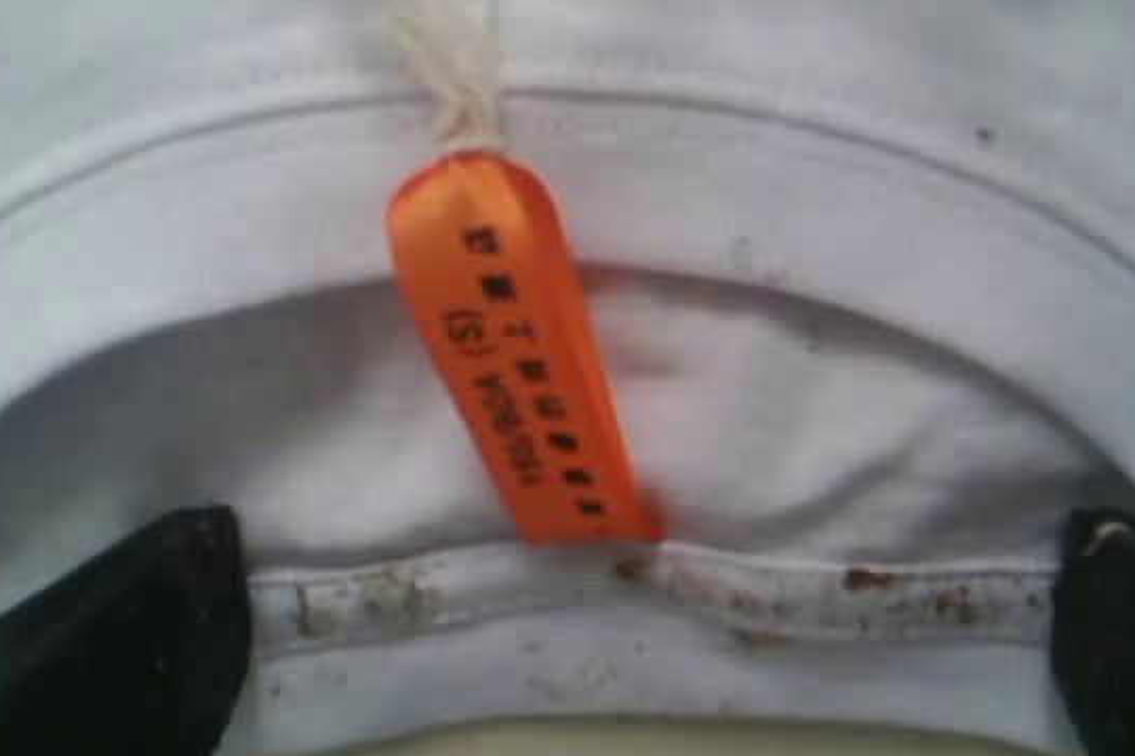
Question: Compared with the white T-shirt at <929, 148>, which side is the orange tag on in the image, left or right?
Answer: left

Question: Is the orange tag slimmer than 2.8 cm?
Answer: Yes

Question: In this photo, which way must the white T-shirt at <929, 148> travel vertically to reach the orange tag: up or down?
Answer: down

